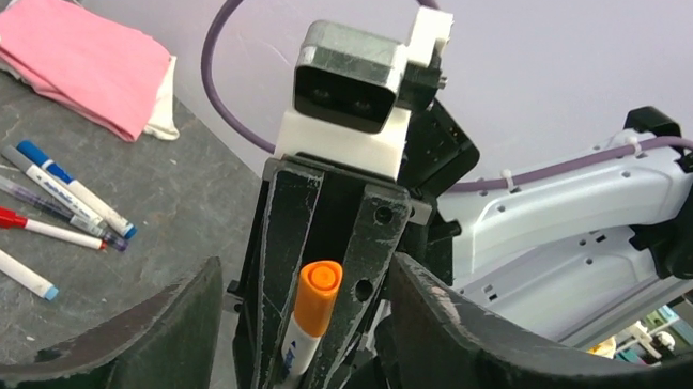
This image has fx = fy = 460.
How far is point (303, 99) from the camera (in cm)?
20.0
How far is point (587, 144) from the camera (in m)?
0.650
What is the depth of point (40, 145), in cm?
49.2
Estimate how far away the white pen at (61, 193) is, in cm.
44.5
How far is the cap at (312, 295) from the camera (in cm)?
13.3
